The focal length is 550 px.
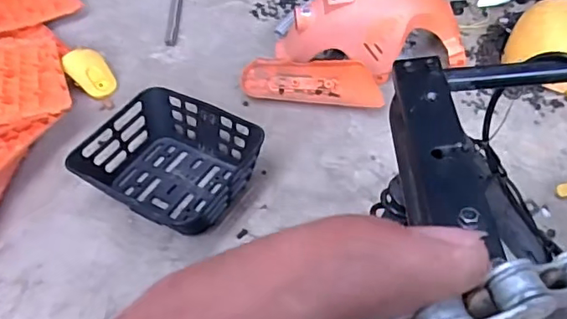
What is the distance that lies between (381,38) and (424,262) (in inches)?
45.71

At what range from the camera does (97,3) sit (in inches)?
62.53

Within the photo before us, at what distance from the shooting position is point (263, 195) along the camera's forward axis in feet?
3.59

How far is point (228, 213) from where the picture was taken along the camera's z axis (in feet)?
3.54

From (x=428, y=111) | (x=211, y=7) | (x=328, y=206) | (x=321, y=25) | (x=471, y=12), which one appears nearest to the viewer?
(x=428, y=111)

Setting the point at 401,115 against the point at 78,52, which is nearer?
the point at 401,115

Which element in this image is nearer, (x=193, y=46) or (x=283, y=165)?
(x=283, y=165)

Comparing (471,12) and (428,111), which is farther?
(471,12)

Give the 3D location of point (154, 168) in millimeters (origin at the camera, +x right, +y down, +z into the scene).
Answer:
(-269, 19, 1165)

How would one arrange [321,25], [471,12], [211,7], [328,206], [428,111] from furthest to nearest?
[211,7], [471,12], [321,25], [328,206], [428,111]

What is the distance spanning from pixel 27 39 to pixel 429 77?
1.36m

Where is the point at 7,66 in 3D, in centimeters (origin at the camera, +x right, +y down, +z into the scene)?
(-65.5, -22.2, 133.8)

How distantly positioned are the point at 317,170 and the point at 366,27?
338mm

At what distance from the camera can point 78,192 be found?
1.15m

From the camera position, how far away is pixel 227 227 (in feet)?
3.53

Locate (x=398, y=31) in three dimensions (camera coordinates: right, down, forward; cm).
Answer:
(25.5, -28.4, 118.7)

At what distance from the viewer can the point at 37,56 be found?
1.37m

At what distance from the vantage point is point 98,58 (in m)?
1.38

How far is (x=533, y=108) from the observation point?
3.785 feet

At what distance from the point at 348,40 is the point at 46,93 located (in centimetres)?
67.9

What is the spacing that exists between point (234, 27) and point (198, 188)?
0.56 meters

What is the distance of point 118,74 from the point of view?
4.522ft

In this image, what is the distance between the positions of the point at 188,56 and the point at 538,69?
112.6cm
